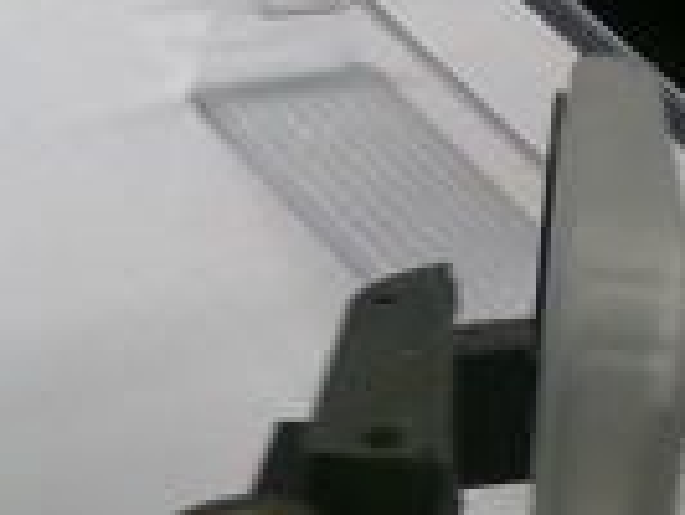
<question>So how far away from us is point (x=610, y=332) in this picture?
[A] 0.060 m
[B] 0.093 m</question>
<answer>[B] 0.093 m</answer>
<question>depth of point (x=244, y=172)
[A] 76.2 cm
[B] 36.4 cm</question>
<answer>[B] 36.4 cm</answer>
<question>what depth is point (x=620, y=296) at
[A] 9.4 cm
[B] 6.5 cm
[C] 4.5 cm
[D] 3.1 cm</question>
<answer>[A] 9.4 cm</answer>
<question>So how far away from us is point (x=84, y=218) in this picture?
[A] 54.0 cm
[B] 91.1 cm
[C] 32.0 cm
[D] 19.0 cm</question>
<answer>[C] 32.0 cm</answer>
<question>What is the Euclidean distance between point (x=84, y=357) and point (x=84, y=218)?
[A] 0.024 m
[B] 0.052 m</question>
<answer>[B] 0.052 m</answer>
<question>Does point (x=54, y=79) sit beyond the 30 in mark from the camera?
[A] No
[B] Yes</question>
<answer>[A] No</answer>
